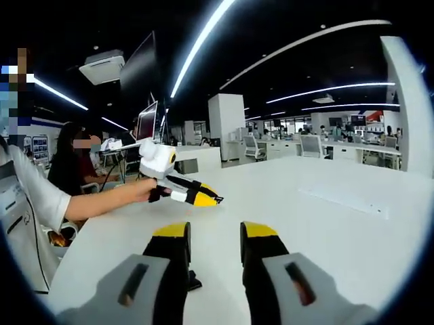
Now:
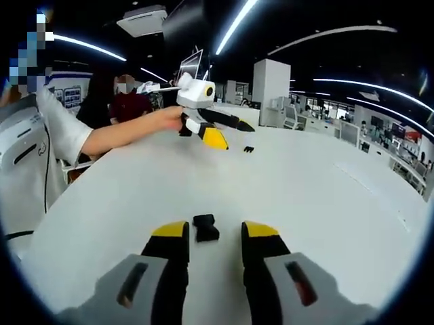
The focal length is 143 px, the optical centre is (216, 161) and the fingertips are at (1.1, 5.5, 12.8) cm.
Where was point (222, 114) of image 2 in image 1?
[186, 180]
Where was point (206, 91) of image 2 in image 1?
[171, 159]
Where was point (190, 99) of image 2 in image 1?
[158, 171]
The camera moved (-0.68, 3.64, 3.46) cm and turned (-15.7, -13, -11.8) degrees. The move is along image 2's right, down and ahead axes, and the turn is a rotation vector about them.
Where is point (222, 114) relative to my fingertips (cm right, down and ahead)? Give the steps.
In image 1: (186, 180)
Lens distortion: too large to triangulate
Estimated depth: about 32.6 cm
Right of the camera: about 1.5 cm
Down from the camera: about -11.2 cm
From the fingertips = (right, down, depth) - fingertips = (1.5, -11.2, 32.6) - (1.1, 5.5, 12.8) = (0.4, -16.7, 19.8) cm
Would closing now pinch that exact spot? no
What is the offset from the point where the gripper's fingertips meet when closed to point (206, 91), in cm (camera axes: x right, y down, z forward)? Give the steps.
In image 1: (171, 159)
Lens distortion: too large to triangulate
Estimated depth: about 28.6 cm
Right of the camera: about -2.2 cm
Down from the camera: about -15.6 cm
From the fingertips = (right, down, depth) - fingertips = (-2.2, -15.6, 28.6) - (1.1, 5.5, 12.8) = (-3.3, -21.1, 15.8) cm
Would closing now pinch that exact spot? no
